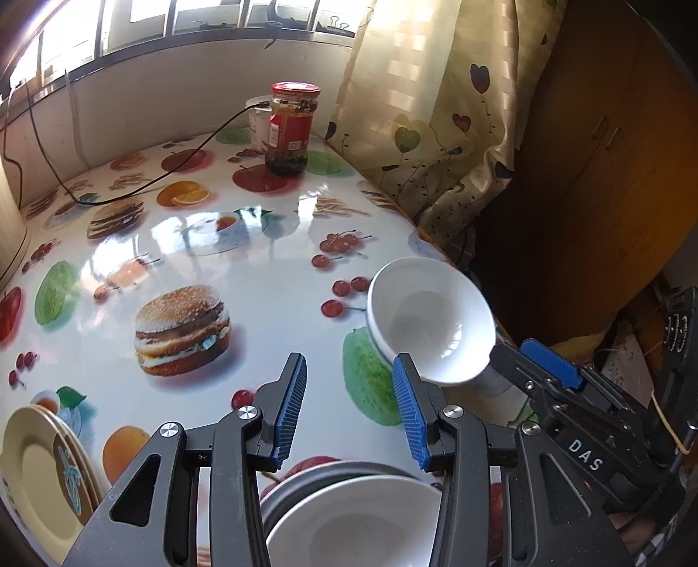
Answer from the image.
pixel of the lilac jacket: No lilac jacket in view.
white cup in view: Yes.
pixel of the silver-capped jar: No silver-capped jar visible.
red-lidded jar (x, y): <290, 129>
